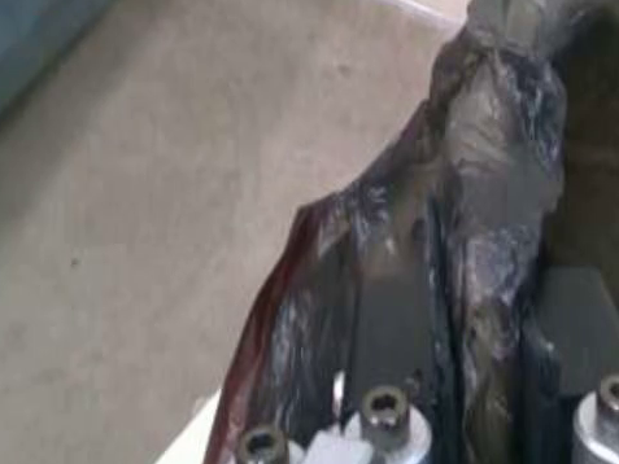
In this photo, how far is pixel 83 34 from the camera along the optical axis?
0.811 m

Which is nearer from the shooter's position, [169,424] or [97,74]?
[169,424]

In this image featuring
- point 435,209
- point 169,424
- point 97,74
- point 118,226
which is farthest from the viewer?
point 97,74

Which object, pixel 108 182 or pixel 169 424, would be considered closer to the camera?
pixel 169 424

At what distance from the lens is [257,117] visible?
77.4cm

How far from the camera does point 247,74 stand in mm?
818

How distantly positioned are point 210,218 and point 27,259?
163mm

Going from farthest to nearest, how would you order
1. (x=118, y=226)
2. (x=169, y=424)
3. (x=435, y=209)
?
(x=118, y=226), (x=169, y=424), (x=435, y=209)

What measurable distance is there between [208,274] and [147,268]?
54mm

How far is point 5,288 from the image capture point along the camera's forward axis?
1.947 feet

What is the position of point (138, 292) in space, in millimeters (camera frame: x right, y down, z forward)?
(-150, 41, 607)

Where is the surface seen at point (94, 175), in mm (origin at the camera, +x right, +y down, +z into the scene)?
(-211, -42, 684)

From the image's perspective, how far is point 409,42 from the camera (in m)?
0.926

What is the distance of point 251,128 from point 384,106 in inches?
7.03

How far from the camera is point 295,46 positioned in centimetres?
87.2

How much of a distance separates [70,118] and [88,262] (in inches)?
6.37

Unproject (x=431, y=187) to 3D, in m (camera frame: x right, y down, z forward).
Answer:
(0.026, -0.007, 0.133)

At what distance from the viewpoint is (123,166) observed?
2.287 ft

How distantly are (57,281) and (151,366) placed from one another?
0.358ft

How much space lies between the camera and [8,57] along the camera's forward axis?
1.893 feet

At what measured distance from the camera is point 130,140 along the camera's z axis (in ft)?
2.368

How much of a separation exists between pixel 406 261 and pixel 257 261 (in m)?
0.528
